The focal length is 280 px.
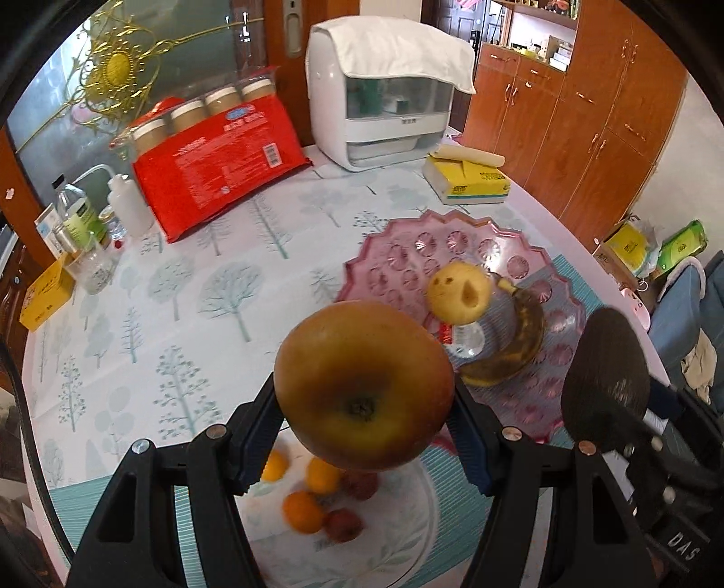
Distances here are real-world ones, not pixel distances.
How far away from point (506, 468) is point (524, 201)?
559mm

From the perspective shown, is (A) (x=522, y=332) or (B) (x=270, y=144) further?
(B) (x=270, y=144)

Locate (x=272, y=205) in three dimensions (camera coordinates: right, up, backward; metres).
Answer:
(-0.145, 0.166, -0.420)

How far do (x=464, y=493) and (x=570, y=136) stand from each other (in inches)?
73.97

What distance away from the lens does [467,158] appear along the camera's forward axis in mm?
396

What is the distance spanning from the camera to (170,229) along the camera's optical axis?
0.351m

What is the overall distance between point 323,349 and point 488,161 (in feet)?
1.572

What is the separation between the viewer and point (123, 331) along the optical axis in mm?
288

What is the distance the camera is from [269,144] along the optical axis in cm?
39.3

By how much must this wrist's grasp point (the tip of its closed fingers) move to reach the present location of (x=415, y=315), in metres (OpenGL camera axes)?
(0.061, 0.026, -0.175)

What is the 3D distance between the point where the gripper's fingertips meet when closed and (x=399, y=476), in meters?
0.157

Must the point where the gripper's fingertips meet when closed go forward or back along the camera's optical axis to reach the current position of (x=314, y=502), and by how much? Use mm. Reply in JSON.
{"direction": "forward", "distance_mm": 54}

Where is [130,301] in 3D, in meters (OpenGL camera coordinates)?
(-0.346, 0.008, -0.315)

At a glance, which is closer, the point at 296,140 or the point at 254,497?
the point at 254,497

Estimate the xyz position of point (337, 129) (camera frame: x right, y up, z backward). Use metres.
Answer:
(-0.037, 0.294, -0.392)

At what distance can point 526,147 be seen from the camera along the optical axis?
1.406m

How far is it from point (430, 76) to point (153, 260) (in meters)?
0.538

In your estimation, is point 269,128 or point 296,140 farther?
point 296,140

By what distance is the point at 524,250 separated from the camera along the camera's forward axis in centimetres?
30.1

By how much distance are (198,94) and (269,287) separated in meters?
0.348

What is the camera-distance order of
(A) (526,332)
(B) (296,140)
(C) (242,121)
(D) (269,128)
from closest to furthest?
(A) (526,332), (C) (242,121), (D) (269,128), (B) (296,140)

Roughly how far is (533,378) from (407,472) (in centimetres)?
16.0

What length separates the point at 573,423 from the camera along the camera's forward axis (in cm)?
9.5

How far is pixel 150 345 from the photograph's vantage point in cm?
28.0

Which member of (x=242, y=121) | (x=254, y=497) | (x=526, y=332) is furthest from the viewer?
(x=242, y=121)

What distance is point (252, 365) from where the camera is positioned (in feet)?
0.908

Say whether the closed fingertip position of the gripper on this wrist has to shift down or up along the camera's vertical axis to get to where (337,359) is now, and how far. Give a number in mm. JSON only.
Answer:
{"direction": "up", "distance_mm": 20}
